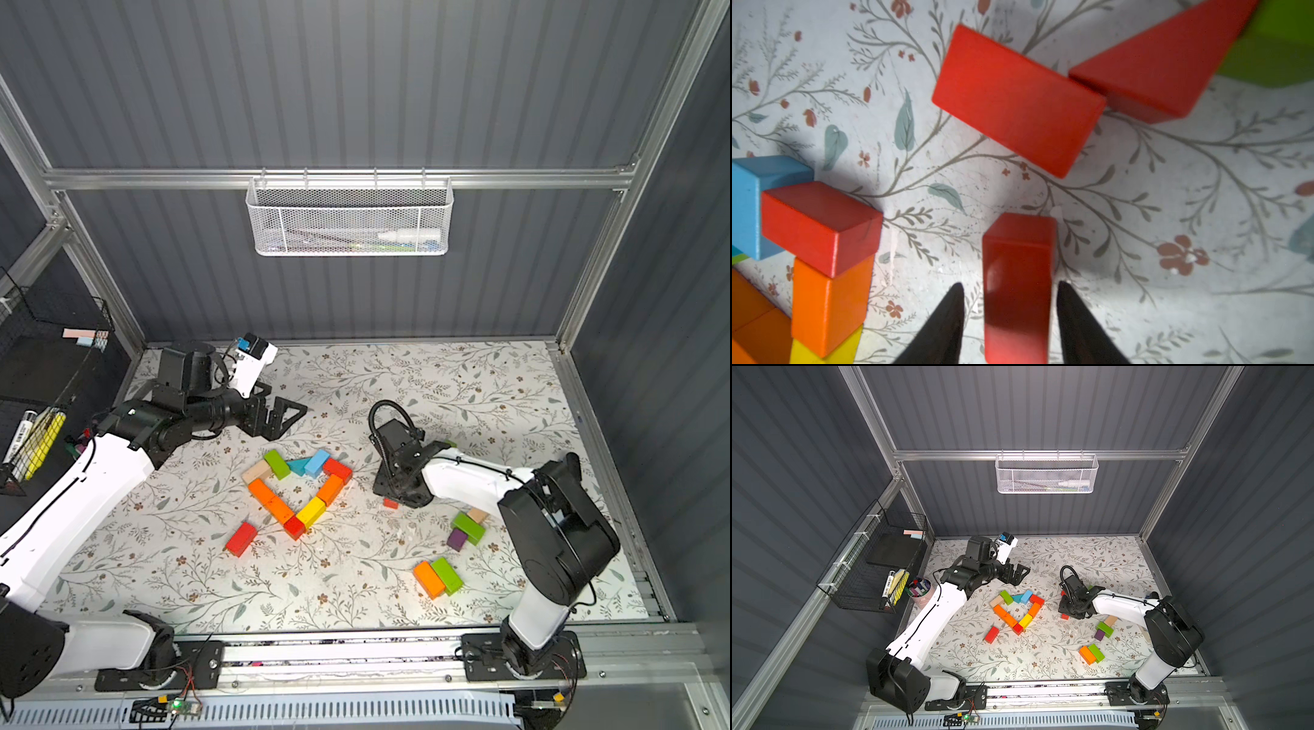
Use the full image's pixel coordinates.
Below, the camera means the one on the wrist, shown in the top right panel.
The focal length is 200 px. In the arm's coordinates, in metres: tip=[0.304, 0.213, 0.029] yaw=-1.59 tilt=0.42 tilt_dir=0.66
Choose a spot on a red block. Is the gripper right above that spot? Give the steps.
Red block: pixel (1019, 283)
Going straight down, the gripper lands at: (1015, 294)
Offset right in the image ≈ 0.005 m
Offset up in the image ≈ 0.014 m
Image right, in the arm's axes = (cos(yaw), sin(yaw)) = (cos(-1.59), sin(-1.59)) = (-0.019, -1.000)
Image up, in the arm's axes = (-sin(yaw), cos(yaw)) = (1.000, -0.019)
Move = offset right * image right + offset up * image up = 0.005 * (-0.019, -1.000) + 0.014 * (1.000, -0.019) = (0.014, -0.005) m
New position = tip + move = (0.304, 0.213) + (0.014, -0.005) = (0.318, 0.208) m
Length of the move = sqrt(0.014^2 + (-0.005)^2) = 0.015 m
Lined up (within 0.02 m)? 0.015 < 0.02, so yes
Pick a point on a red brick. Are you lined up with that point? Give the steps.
Red brick: pixel (1015, 100)
Going straight down, the gripper lands at: (1015, 294)
Offset right in the image ≈ 0.002 m
Offset up in the image ≈ 0.079 m
Image right, in the arm's axes = (cos(yaw), sin(yaw)) = (cos(-1.59), sin(-1.59)) = (-0.019, -1.000)
Image up, in the arm's axes = (-sin(yaw), cos(yaw)) = (1.000, -0.019)
Move = offset right * image right + offset up * image up = 0.002 * (-0.019, -1.000) + 0.079 * (1.000, -0.019) = (0.079, -0.004) m
New position = tip + move = (0.304, 0.213) + (0.079, -0.004) = (0.383, 0.209) m
Length of the move = sqrt(0.079^2 + (-0.004)^2) = 0.079 m
Lined up (within 0.02 m)? 0.079 >= 0.02, so no
